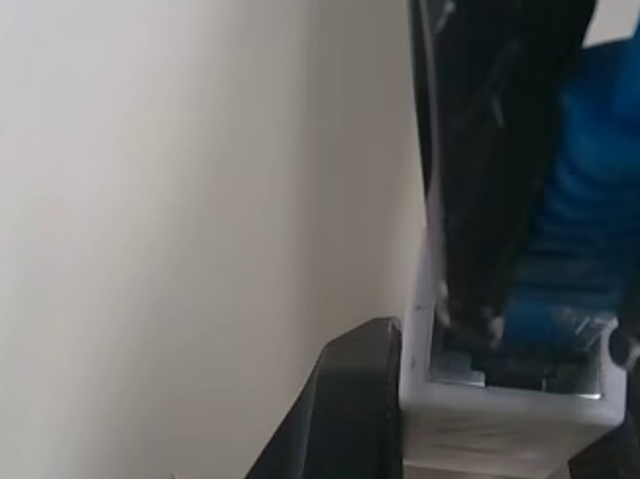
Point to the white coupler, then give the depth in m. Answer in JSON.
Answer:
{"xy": [507, 423], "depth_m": 0.073}

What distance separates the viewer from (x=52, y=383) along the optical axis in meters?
0.10

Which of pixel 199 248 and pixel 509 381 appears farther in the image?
pixel 199 248

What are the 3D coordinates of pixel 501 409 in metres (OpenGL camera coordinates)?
(0.017, -0.016, -0.071)

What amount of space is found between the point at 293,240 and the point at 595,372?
0.05 metres

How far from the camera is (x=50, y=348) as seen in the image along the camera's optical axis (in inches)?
4.10

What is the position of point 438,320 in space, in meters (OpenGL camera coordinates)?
(0.011, -0.008, -0.071)

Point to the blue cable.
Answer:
(627, 159)

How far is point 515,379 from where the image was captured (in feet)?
0.23

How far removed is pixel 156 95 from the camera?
12.0 centimetres

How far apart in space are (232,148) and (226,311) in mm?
25

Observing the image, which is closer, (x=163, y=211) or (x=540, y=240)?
(x=540, y=240)

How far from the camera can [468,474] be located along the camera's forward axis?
0.09 metres

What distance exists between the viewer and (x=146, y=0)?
128mm

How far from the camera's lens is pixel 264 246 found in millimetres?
108

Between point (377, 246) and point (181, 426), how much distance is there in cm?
3.5

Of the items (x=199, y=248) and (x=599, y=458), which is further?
(x=199, y=248)

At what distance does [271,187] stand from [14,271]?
3.6 cm

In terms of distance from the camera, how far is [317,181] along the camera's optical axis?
111 mm
